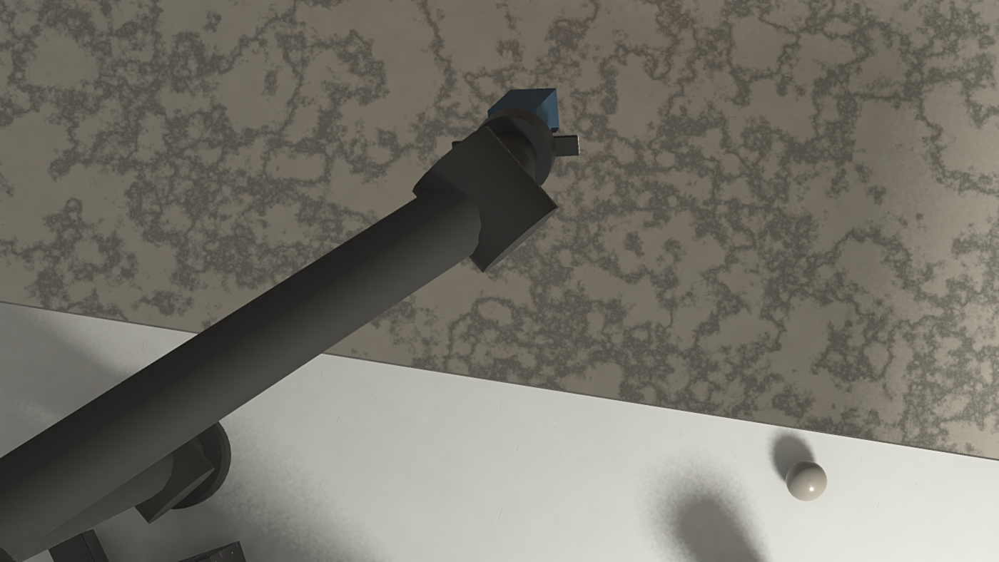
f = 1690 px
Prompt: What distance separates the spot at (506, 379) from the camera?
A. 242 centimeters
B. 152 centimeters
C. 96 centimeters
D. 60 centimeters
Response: A

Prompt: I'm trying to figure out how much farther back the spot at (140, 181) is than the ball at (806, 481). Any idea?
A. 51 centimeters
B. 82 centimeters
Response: B

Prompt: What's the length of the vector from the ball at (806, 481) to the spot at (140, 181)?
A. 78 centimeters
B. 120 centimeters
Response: B

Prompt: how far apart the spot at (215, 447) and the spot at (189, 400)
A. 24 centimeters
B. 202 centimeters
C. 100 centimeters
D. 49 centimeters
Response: D

